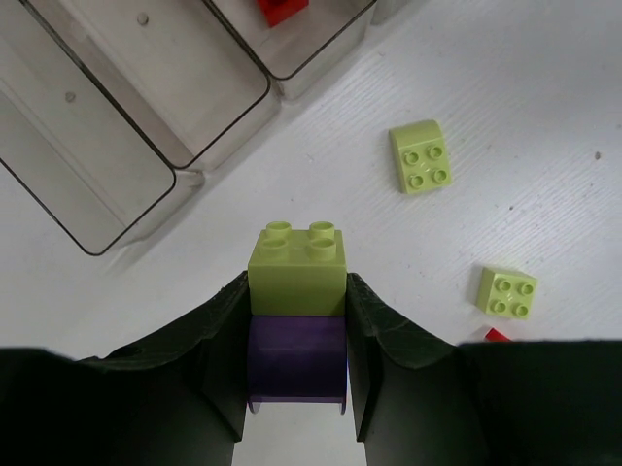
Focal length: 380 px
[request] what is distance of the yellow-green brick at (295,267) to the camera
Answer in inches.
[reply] about 4.8 inches
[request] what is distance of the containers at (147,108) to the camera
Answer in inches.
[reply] about 10.9 inches
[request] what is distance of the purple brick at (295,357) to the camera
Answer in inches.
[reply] about 4.7 inches
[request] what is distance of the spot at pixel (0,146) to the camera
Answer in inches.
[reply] about 11.2 inches
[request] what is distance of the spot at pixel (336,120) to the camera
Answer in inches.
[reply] about 10.8 inches
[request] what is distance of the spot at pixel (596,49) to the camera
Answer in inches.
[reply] about 10.3 inches
